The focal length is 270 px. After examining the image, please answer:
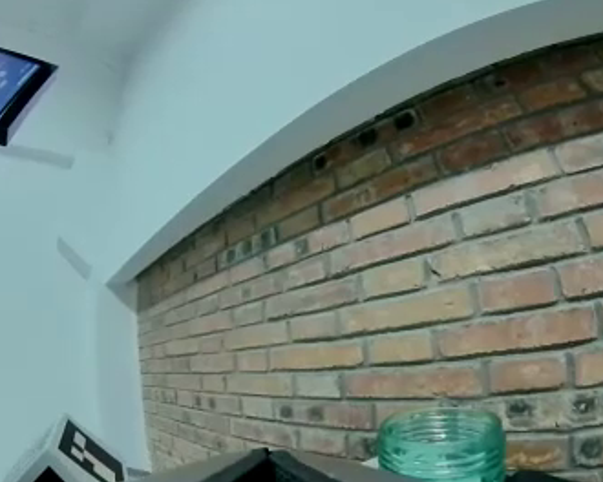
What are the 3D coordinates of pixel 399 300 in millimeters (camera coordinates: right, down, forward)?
(164, 93, 441)

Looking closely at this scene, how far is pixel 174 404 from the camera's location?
77.4cm

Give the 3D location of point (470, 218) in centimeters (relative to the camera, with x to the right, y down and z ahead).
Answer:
(26.1, -4.5, 40.8)

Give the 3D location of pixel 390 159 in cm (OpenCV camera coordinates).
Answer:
(16.3, -15.4, 51.8)

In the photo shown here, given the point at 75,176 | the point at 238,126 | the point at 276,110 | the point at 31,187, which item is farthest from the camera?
the point at 75,176

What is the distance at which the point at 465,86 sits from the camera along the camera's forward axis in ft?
1.503

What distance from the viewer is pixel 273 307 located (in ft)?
1.973

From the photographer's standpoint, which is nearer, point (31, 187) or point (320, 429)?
point (320, 429)

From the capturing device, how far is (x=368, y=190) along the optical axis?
53.1 cm

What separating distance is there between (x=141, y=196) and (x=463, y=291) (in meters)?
0.969

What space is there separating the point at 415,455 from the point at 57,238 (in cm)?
153.6

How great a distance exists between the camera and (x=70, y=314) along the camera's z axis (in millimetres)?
969

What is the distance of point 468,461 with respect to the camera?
0.086 metres

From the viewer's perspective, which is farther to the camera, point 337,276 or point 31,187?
point 31,187

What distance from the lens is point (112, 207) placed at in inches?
44.48

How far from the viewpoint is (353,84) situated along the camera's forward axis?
0.430 m

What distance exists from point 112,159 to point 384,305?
152.8 centimetres

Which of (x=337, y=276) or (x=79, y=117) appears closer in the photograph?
(x=337, y=276)

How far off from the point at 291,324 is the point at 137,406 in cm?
94.4

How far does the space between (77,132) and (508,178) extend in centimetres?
185.8

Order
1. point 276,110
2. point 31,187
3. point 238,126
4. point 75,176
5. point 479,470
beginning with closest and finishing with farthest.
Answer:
1. point 479,470
2. point 276,110
3. point 238,126
4. point 31,187
5. point 75,176

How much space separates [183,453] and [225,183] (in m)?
0.871

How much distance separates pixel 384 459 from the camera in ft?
0.343
